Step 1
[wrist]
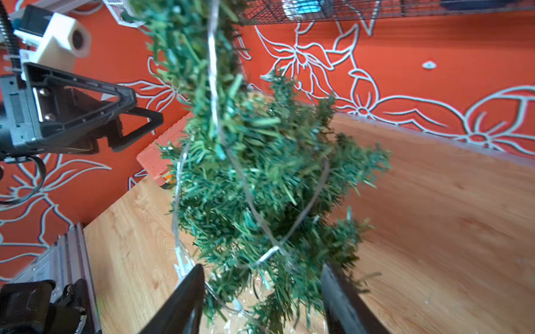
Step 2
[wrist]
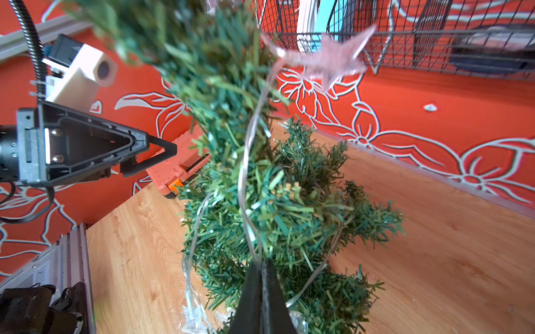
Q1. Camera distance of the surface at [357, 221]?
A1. ~15.9 cm.

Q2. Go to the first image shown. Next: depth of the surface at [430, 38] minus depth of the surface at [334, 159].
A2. ~19.0 cm.

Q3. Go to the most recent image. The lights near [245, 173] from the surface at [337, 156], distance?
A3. ~15.0 cm.

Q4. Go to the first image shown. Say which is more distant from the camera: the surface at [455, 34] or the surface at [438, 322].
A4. The surface at [455, 34].

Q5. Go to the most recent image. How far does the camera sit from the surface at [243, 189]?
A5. ~8.4 cm.

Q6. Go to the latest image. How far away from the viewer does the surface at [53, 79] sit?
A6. ~19.7 cm.

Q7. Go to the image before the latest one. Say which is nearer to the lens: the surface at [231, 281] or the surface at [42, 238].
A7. The surface at [231, 281].

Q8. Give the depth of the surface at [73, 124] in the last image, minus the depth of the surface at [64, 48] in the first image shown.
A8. -3.7 cm.

